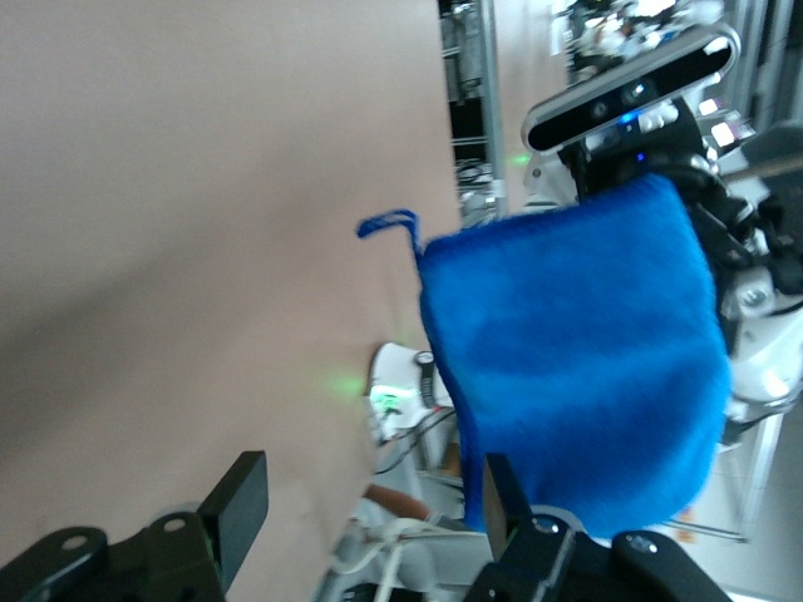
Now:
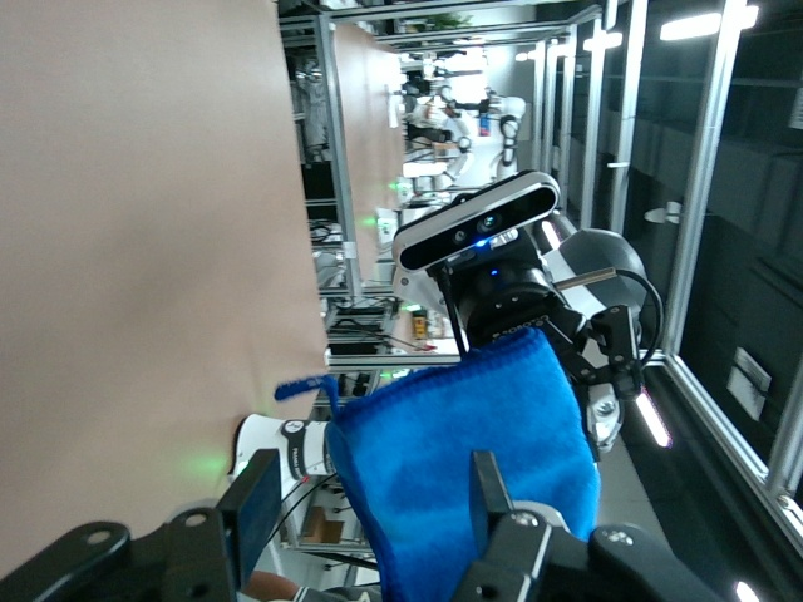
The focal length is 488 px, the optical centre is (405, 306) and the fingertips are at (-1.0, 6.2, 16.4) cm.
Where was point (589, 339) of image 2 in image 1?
[752, 229]
